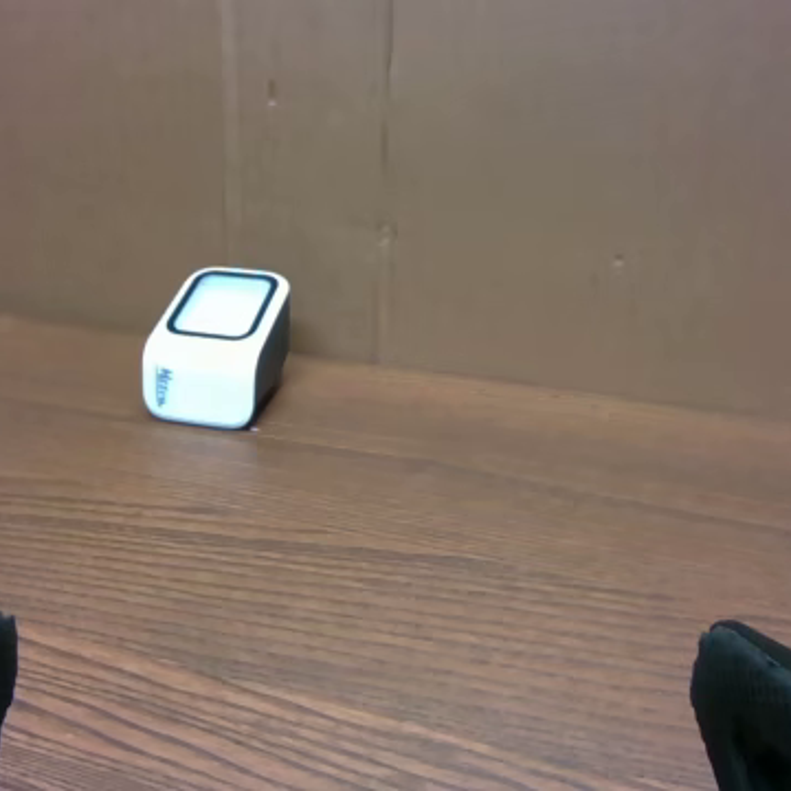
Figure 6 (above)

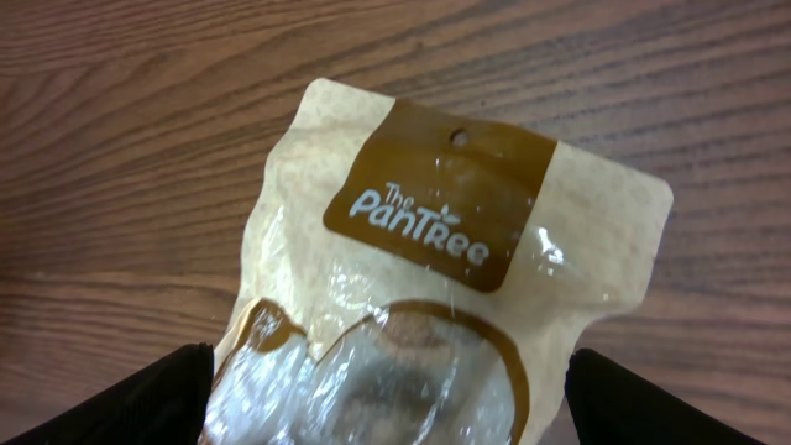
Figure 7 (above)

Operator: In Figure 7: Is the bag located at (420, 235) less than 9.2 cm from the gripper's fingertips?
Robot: yes
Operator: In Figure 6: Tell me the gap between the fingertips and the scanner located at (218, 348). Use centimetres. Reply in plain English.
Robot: Distance from the fingertips to the scanner located at (218, 348): 43.9 cm.
